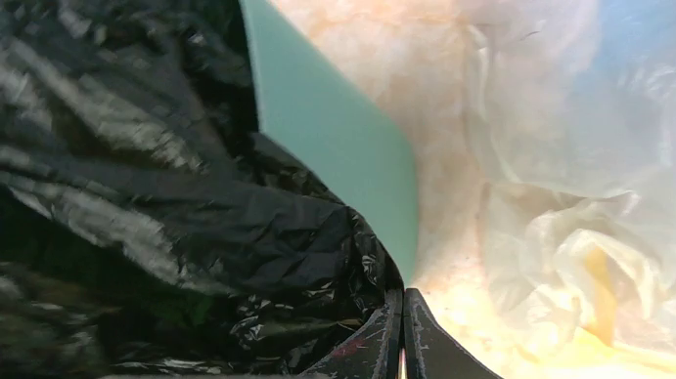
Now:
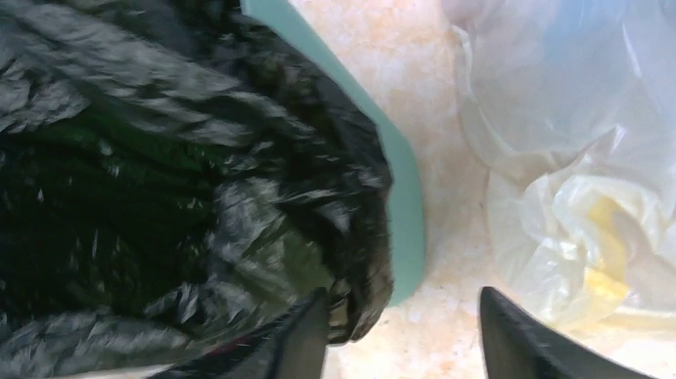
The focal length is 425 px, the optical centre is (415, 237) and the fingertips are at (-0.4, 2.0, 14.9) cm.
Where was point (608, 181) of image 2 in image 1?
[613, 242]
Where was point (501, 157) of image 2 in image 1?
[504, 181]
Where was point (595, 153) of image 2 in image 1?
[604, 208]
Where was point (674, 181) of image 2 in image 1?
out of view
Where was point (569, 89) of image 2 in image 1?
[591, 147]
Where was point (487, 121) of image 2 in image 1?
[496, 145]
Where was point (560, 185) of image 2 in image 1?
[564, 235]
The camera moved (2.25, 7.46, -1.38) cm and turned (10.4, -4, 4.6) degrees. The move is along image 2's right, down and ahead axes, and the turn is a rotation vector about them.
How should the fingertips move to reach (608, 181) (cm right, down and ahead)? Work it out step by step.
Same point in image 1: (613, 242)
Lens distortion: small
Corrected for the turn = (613, 242) rotated by (-10.4, 4, -4.6) degrees = (657, 304)
Disparity in y = 304 - 181 = 123 px
Pixels from centre = 304 - 237 = 67 px
Depth = (focal length * move down - pixels from centre * move ahead) / disparity = (425 * 7.46 - 67 * (-1.38)) / 123 = (3170.5 - (-92.46)) / 123 = 3262.96 / 123 = 26.5 cm
Right of the camera: about 12.2 cm
Down from the camera: about -3.5 cm
Offset = (right, down, depth) - fingertips = (12.2, -3.5, 26.5) - (-0.4, 2.0, 14.9) = (12.6, -5.5, 11.6) cm
Between the fingers? no
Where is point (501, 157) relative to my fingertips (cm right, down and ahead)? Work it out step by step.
Same point in image 1: (504, 181)
Lens distortion: small
Corrected for the turn = (504, 181) rotated by (-10.4, 4, -4.6) degrees = (533, 250)
Disparity in y = 250 - 157 = 93 px
Pixels from centre = 250 - 237 = 13 px
Depth = (focal length * move down - pixels from centre * move ahead) / disparity = (425 * 7.46 - 13 * (-1.38)) / 93 = (3170.5 - (-17.94)) / 93 = 3188.44 / 93 = 34.3 cm
Right of the camera = (x - centre x) * depth / focal length = (501 - 415) * 34.3 / 425 = 6.9 cm
Down from the camera = (y - centre y) * depth / focal length = (157 - 237) * 34.3 / 425 = -6.5 cm
Offset = (right, down, depth) - fingertips = (6.9, -6.5, 34.3) - (-0.4, 2.0, 14.9) = (7.3, -8.5, 19.4) cm
Between the fingers? no
